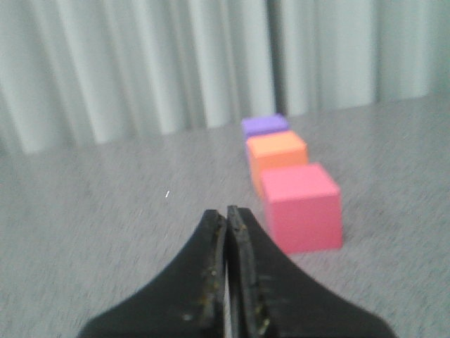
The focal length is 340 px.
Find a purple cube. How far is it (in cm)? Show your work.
Position in the image: (268, 124)
Opposite edges: (243, 129), (285, 120)
Size in the image = sqrt((285 - 243)**2 + (129 - 120)**2) = 43 px
Actual size ~ 6.4 cm
Depth = focal length * actual size / size in the image = 340 * 6.4 / 43 = 50.6 cm
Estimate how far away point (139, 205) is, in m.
0.437
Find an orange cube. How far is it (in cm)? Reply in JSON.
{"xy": [282, 149], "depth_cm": 39.1}
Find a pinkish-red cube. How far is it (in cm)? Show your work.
Position in the image: (302, 196)
Opposite edges: (298, 165), (307, 251)
Size in the image = sqrt((307 - 298)**2 + (251 - 165)**2) = 86 px
Actual size ~ 8.1 cm
Depth = focal length * actual size / size in the image = 340 * 8.1 / 86 = 32.0 cm
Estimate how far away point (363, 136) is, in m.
0.559
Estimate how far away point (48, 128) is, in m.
0.698
